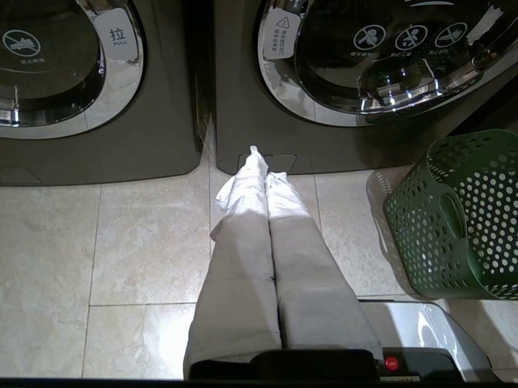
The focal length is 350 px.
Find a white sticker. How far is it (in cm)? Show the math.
Pixel: (282, 22)
Opposite edges: (263, 32), (295, 38)
Apparent size = √((295 - 263)² + (38 - 32)²) = 33 px
True size ≈ 5.5 cm
Distance = focal length · true size / apparent size = 350 · 5.5 / 33 = 58.3 cm
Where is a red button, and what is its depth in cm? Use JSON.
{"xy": [390, 362], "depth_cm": 71.3}
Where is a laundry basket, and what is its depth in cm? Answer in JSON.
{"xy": [483, 230], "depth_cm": 99.7}
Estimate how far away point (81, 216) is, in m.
1.079
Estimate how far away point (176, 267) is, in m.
1.030
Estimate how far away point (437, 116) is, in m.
0.880
